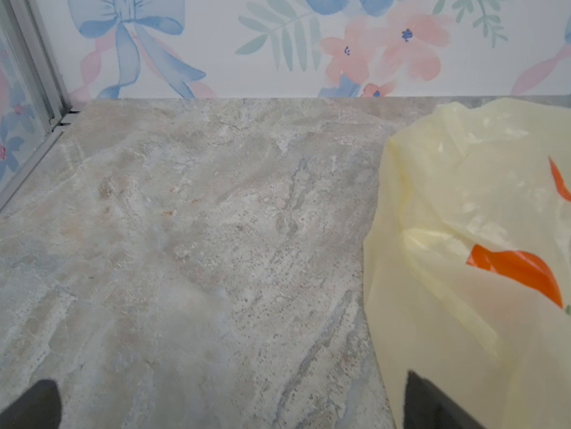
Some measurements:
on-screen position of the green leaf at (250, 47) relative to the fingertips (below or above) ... above
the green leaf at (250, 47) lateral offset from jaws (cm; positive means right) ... +2
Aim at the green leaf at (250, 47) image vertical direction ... up
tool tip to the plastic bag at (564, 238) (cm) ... 19
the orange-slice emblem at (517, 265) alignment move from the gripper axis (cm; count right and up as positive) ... [+14, -2]
